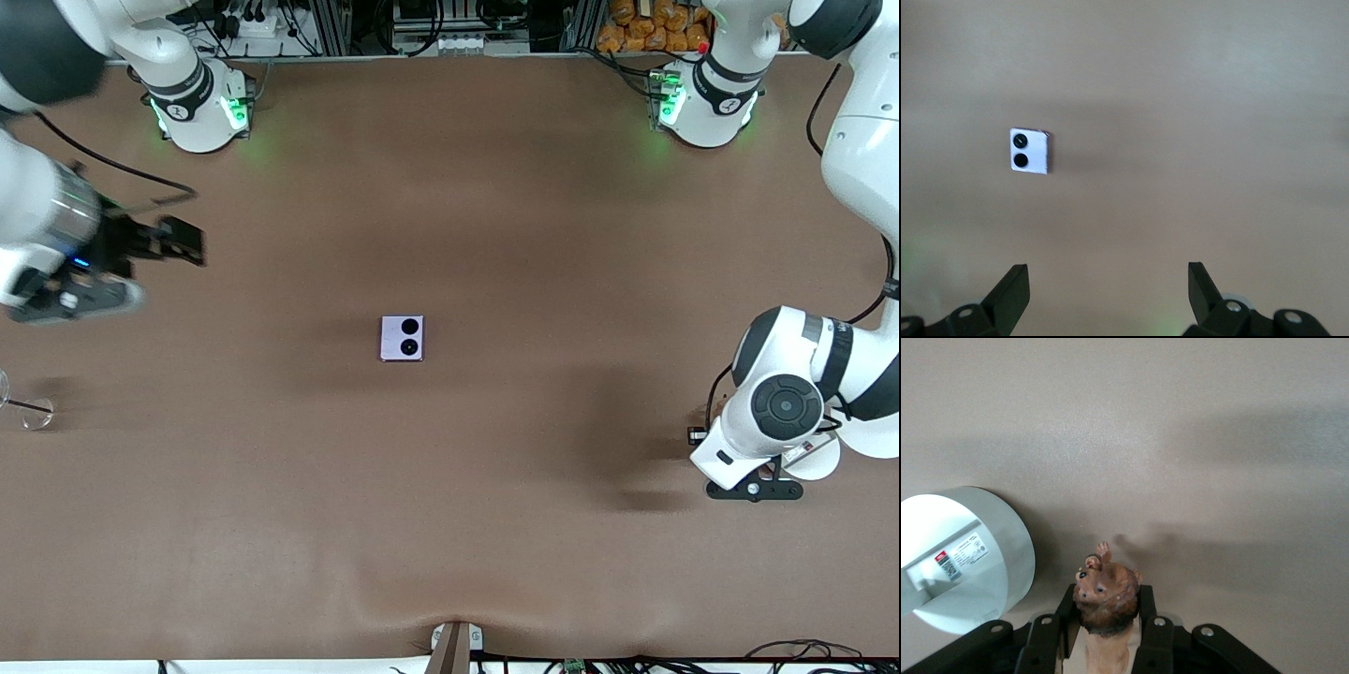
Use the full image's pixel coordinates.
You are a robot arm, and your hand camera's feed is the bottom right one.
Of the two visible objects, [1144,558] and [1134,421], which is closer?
[1134,421]

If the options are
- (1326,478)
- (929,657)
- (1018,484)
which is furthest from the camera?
(1018,484)

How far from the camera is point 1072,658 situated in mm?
245

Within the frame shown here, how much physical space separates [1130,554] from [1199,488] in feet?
0.233

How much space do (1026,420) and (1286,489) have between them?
0.619 feet

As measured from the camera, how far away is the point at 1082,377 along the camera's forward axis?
0.186 m

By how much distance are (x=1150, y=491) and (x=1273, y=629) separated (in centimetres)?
13.5

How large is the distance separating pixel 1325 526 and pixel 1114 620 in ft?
0.480

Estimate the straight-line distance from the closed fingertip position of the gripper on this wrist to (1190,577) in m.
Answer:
0.069

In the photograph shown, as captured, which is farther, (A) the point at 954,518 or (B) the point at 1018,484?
(B) the point at 1018,484

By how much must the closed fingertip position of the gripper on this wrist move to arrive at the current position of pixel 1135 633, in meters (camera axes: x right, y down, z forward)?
(0.017, 0.037, 0.051)

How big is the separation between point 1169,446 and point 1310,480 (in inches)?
3.57

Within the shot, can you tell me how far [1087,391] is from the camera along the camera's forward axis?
18.7 cm

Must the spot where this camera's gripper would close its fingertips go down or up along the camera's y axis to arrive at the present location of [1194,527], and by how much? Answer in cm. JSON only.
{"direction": "up", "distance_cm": 4.9}

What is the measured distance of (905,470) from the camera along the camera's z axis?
23.9cm

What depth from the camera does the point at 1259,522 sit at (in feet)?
0.593

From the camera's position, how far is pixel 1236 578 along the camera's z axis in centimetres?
19.3

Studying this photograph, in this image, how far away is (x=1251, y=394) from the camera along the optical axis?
0.165 m

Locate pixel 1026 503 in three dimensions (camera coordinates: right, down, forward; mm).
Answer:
(-82, -4, 218)

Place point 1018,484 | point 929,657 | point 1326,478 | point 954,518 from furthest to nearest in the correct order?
point 1018,484 > point 954,518 > point 1326,478 > point 929,657

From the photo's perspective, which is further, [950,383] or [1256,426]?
[950,383]

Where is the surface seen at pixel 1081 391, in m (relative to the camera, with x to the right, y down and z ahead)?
(-0.032, -0.082, 0.188)

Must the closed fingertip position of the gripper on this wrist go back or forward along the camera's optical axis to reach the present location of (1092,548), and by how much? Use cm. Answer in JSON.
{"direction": "forward", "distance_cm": 4.9}

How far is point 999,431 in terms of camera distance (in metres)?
0.209

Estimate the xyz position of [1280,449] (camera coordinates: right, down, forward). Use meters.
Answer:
(0.096, -0.037, 0.168)

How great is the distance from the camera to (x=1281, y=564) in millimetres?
184

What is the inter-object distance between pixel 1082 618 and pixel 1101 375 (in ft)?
0.500
